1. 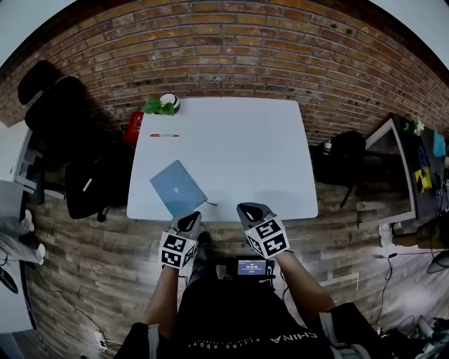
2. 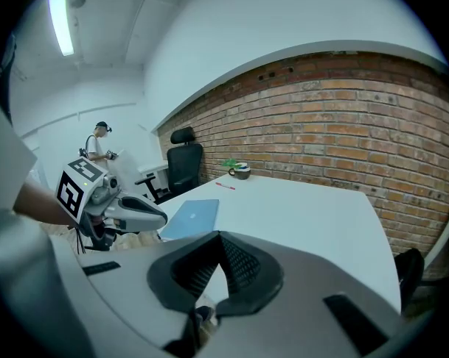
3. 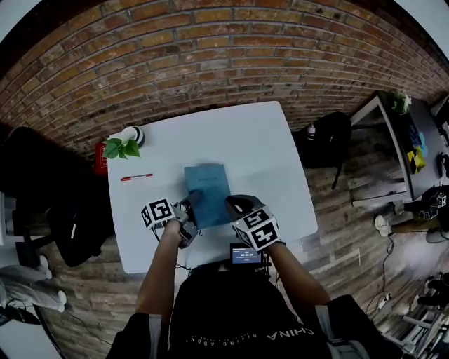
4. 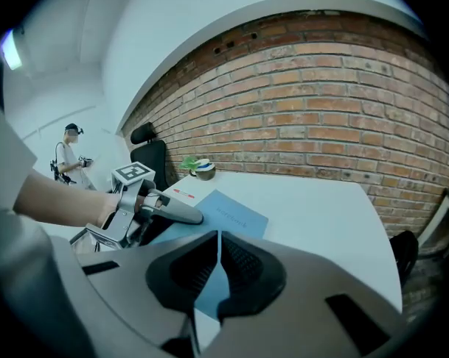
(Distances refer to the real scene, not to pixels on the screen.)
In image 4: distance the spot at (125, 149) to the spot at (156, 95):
1738 millimeters.
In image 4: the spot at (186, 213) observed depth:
177 millimeters.
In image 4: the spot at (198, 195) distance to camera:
422 millimeters.
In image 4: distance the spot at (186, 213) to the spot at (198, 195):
248 millimeters.
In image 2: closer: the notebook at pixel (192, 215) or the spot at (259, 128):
The notebook at pixel (192, 215).
